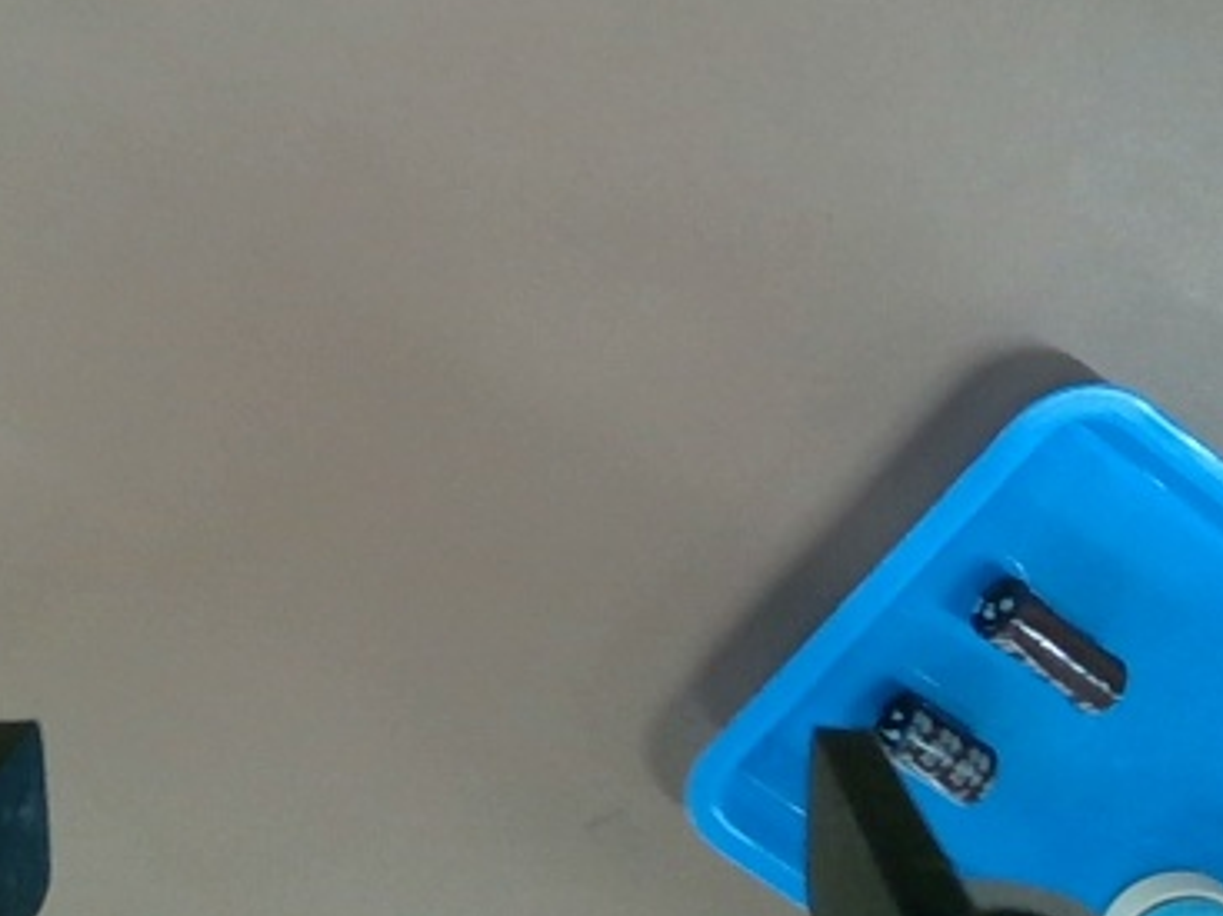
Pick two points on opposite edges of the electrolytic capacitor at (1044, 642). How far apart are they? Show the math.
Real size ≈ 6.9 cm
Opposite edges: (984, 595), (1117, 700)
Size in the image = √((1117 − 984)² + (700 − 595)²) = 169 px
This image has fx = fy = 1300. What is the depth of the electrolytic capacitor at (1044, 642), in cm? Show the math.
Depth = focal length × real size ÷ size in the image = 1300 × 6.9 ÷ 169 = 53.1 cm
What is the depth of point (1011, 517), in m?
0.547
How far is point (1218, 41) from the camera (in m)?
0.491
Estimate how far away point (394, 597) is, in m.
0.571
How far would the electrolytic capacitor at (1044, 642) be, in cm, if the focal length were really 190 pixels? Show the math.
Depth = focal length × real size ÷ size in the image = 190 × 6.9 ÷ 169 = 7.8 cm
